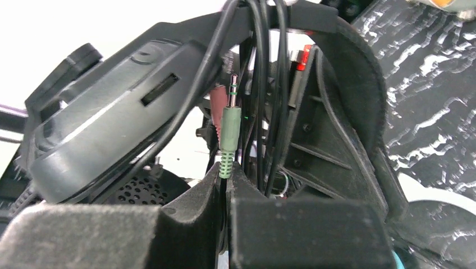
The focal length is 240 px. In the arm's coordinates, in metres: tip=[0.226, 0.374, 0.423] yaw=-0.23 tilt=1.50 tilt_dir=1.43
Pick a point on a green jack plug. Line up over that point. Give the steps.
Green jack plug: pixel (228, 140)
Going straight down, the gripper lands at: (450, 237)
Offset right in the image ≈ 0.030 m (as if seen from straight overhead; perspective puts the point's pixel left of the landing spot)
Offset up in the image ≈ -0.003 m
Image right, in the arm's axes = (cos(yaw), sin(yaw)) = (cos(-0.23), sin(-0.23)) = (0.974, -0.228)
Image up, in the arm's axes = (-sin(yaw), cos(yaw)) = (0.228, 0.974)
Move = offset right * image right + offset up * image up = 0.030 * (0.974, -0.228) + (-0.003) * (0.228, 0.974) = (0.029, -0.010) m
New position = tip + move = (0.226, 0.374) + (0.029, -0.010) = (0.255, 0.364) m
Distance to move = sqrt(0.029^2 + (-0.010)^2) = 0.031 m
Lined up before the move (within 0.02 m)? 0.031 >= 0.02, so no
